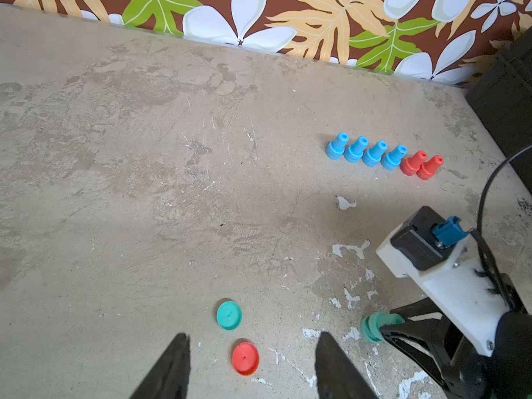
Input: Please say if the red cap near 244,358 is on the left or right of the tool.
Output: left
Input: left or right of the jaws: the teal cap near 229,314
Output: left
Input: how much distance between gripper fingers and the held stamp near 373,327
Output: 24.0 cm
Input: Would moving the gripper 20 cm in its pointing direction leave it still before the red cap near 244,358?
Output: no
